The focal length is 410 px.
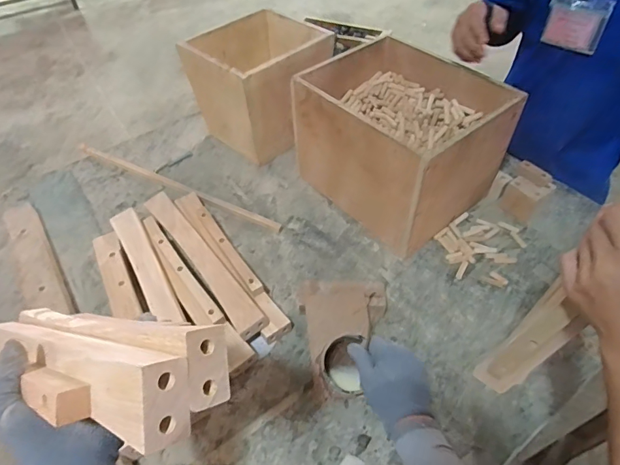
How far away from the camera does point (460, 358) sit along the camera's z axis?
647 mm

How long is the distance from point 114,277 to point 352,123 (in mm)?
477

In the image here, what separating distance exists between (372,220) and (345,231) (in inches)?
2.72

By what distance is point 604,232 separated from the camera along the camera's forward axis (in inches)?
13.89

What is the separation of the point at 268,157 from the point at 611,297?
2.482 ft

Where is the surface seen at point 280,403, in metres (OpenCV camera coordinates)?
(-0.044, 0.253, 0.610)

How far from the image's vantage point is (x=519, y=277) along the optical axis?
0.74 m

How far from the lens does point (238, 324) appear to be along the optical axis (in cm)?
63.6

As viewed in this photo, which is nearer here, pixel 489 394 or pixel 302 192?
pixel 489 394

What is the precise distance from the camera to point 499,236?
80.2cm

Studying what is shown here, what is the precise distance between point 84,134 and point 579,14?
244.0cm

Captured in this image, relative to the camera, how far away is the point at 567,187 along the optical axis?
89.5cm

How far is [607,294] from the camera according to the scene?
34.1 cm

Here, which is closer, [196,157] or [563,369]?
[563,369]

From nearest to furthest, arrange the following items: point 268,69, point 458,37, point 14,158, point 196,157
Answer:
point 458,37 < point 268,69 < point 196,157 < point 14,158

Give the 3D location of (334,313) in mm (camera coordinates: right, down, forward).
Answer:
(40, 129, 659)

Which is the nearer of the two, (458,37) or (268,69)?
(458,37)

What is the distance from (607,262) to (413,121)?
52.8 centimetres

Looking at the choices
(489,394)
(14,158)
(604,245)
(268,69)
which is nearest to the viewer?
(604,245)

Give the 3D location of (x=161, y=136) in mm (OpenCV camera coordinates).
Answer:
(-385, -250, 1072)

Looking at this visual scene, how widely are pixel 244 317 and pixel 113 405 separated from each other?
1.301ft

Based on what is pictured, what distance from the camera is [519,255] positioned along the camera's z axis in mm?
771

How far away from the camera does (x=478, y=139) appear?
0.67 metres
